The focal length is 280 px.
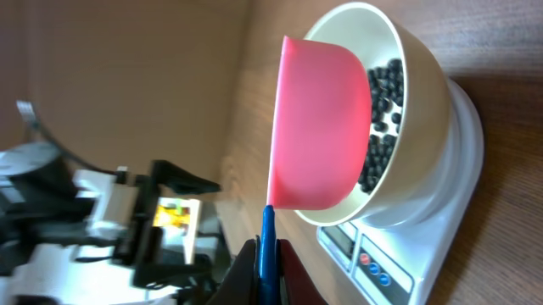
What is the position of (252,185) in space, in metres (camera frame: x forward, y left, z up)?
(0.674, 0.040, -0.081)

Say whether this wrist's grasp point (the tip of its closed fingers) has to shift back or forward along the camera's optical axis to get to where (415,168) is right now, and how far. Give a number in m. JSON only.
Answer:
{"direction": "forward", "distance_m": 0.069}

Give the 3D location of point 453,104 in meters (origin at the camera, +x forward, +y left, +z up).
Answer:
(0.195, -0.132, 0.034)

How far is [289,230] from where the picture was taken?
468 millimetres

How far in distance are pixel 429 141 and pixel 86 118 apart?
3.185ft

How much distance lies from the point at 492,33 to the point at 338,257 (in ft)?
0.826

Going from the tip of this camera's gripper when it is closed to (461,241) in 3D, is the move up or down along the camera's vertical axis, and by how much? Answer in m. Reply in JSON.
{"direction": "down", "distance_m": 0.034}

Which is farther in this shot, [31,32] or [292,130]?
[31,32]

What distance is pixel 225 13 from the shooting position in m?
0.865

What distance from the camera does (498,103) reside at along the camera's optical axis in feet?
0.630

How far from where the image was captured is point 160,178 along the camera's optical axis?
335 mm

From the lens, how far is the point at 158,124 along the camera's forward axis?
3.007ft

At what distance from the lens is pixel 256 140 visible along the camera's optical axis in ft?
2.222

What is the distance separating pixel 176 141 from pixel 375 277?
0.826 meters

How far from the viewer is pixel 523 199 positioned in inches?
6.87

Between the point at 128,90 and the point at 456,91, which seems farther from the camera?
the point at 128,90

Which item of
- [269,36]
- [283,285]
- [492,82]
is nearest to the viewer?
[283,285]

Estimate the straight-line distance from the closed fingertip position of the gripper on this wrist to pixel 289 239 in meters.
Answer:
0.389

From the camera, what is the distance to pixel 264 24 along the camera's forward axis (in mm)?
705

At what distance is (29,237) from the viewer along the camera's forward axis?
0.972 feet

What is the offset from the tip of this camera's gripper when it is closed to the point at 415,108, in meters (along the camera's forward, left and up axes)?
(0.049, -0.077, 0.058)

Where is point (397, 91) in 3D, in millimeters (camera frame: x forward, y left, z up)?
(229, -108, 51)

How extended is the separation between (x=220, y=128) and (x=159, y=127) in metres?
0.204

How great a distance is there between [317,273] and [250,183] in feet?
1.119

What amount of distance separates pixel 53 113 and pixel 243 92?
1.928 ft

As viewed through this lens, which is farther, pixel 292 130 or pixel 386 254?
pixel 386 254

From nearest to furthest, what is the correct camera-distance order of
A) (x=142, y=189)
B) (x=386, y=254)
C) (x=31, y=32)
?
(x=386, y=254)
(x=142, y=189)
(x=31, y=32)
